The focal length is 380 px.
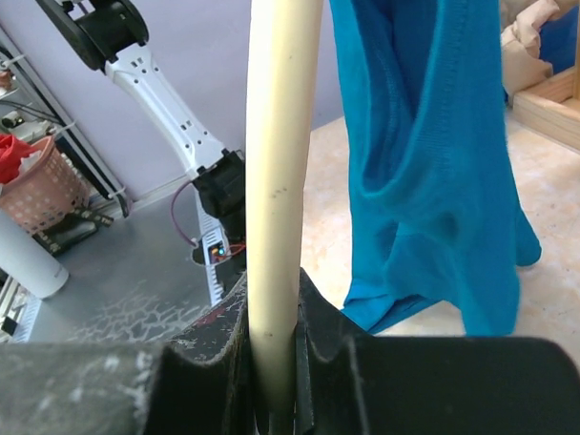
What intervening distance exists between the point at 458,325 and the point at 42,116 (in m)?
0.81

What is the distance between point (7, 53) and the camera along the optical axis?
2.186ft

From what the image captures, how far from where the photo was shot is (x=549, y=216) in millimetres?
476

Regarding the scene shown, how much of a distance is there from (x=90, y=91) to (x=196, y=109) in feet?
0.69

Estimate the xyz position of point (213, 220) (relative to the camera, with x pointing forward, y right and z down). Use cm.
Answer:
(72.0, -14.8, 0.7)

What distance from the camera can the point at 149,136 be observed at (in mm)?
826

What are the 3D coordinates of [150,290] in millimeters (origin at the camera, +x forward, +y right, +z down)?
(628, -237, 124)

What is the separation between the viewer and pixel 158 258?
27.23 inches

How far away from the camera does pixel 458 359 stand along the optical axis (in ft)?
0.11

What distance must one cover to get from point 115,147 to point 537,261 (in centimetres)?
80.3

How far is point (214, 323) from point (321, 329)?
0.085ft

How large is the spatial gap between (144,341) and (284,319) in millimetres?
529

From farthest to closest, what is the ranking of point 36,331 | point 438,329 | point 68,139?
point 68,139
point 36,331
point 438,329

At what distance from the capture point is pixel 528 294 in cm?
41.1

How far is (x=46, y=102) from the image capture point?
0.72 metres

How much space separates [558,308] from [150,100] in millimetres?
556

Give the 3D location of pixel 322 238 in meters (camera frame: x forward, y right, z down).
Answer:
(0.590, 0.052, 0.033)

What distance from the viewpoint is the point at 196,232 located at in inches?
28.03

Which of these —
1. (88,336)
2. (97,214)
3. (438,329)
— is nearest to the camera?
(438,329)

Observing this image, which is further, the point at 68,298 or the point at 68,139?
the point at 68,139

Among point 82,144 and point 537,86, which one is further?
point 82,144

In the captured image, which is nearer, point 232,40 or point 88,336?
point 88,336

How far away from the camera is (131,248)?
0.74m
